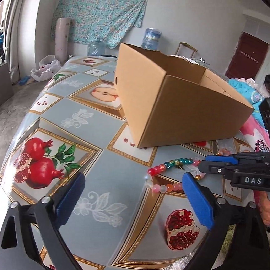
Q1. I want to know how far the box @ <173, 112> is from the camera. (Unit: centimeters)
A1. 15 centimeters from the camera.

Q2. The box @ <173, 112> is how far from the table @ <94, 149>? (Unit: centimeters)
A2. About 12 centimeters, straight-line.

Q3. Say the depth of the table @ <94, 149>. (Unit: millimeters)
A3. 170 millimeters, roughly.

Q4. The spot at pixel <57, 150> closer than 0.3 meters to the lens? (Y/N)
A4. Y

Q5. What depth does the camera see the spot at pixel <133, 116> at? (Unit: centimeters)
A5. Looks like 19 centimeters.

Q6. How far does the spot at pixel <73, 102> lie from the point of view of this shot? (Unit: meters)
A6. The camera is 0.23 meters from the spot at pixel <73, 102>.

